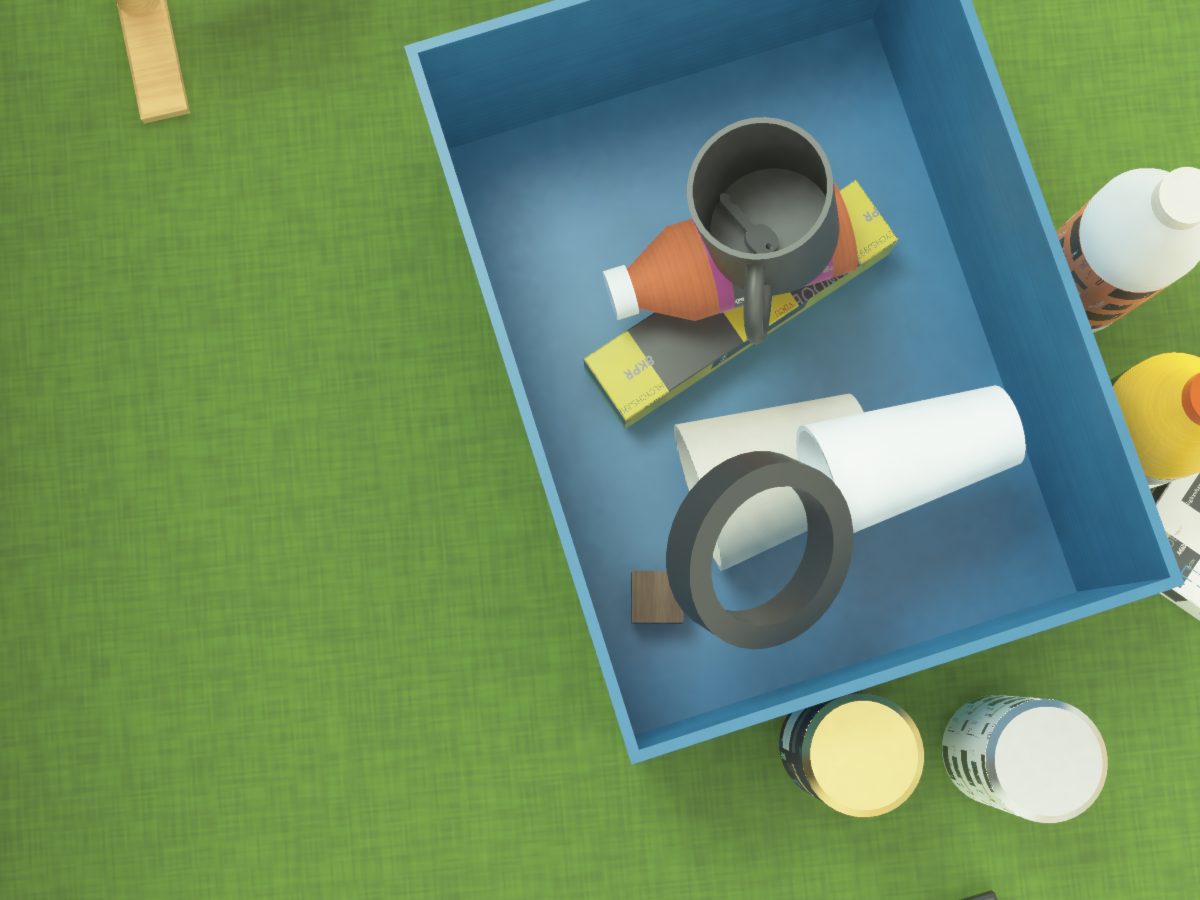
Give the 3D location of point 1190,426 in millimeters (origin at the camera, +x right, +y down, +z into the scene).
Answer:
(306, -12, 845)

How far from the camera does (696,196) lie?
2.854 ft

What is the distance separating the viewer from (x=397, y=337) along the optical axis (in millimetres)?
1031

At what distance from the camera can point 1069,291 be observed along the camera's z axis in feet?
2.826

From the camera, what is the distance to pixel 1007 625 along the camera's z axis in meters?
0.883

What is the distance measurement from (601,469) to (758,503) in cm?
12.6

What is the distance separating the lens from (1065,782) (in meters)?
0.875

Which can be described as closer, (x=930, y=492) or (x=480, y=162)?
(x=930, y=492)

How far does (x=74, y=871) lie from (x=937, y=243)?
26.00 inches

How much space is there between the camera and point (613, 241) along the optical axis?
1036 millimetres

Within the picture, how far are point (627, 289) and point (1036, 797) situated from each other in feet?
1.189

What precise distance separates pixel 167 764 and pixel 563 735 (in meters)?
0.243

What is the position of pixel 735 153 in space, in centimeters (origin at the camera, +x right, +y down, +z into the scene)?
(7.4, -16.2, 89.1)

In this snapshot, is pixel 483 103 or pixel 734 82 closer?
pixel 483 103

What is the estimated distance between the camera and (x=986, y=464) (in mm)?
893

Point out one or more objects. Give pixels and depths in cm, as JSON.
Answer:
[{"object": "cube", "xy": [653, 599], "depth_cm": 97.6}]

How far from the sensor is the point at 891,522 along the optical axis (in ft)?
3.323
